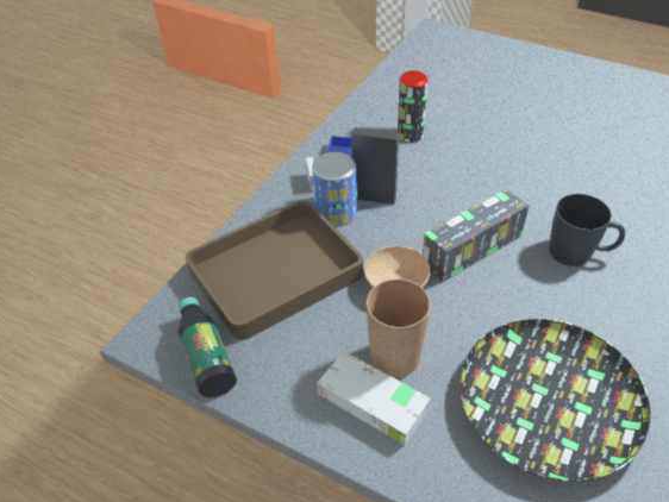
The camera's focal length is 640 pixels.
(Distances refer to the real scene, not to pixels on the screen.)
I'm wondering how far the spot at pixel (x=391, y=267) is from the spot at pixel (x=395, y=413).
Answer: 11.3 in
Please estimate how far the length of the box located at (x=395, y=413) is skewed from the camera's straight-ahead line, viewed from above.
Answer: 53°
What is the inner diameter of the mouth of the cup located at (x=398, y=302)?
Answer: 3.2 in
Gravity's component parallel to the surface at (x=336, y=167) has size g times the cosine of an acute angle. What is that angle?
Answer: 90°
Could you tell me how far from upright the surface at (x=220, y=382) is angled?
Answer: 0°
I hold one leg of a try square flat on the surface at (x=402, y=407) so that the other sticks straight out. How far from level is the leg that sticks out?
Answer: 90°
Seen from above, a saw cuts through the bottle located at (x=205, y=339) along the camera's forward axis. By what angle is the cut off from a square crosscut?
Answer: 67°
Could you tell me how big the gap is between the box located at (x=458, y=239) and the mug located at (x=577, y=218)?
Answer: 1.6 in
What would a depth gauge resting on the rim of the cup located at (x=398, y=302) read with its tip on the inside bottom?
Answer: 4.9 in
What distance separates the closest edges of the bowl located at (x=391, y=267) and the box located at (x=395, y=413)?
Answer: 4.8 in
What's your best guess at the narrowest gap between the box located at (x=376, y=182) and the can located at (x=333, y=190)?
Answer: 0.4 in
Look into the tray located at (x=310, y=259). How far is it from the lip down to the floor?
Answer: 1.2 in
